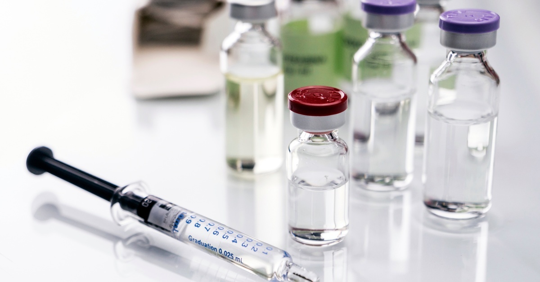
Q: How wide do my fingers need to spread to hold the vial with red cap located at x=318, y=167?
A: 1.7 cm.
Q: If you measured the purple aluminum seal located at x=469, y=21 with a tape, what would you get along its longest side?
A: 1.7 cm.
Q: Measure longest side of the vial with red cap located at x=318, y=167.
A: 4.5 cm.
Q: Measure the vial with clear liquid located at x=462, y=117 for me, longest side.
A: 6.2 cm.
Q: Estimate the aluminum crimp cap located at x=317, y=108's real width, not how big it looks in the image.
A: 1.5 cm.
Q: How far away does the vial with clear liquid located at x=462, y=117 sit from the point where this was shot?
A: 30.1 cm.
